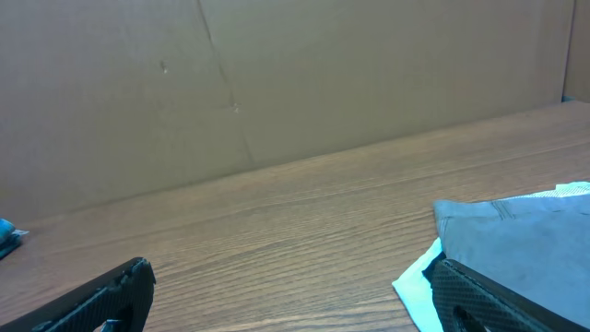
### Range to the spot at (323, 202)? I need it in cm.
Roughly 47.9 cm.

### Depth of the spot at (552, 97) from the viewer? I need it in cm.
Roughly 62.2 cm.

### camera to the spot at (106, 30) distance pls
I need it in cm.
Roughly 52.2 cm.

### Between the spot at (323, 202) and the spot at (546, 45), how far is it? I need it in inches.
Roughly 21.3 in.

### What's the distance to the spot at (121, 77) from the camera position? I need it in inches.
Roughly 21.9 in.

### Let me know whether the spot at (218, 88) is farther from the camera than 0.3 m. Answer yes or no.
Yes.

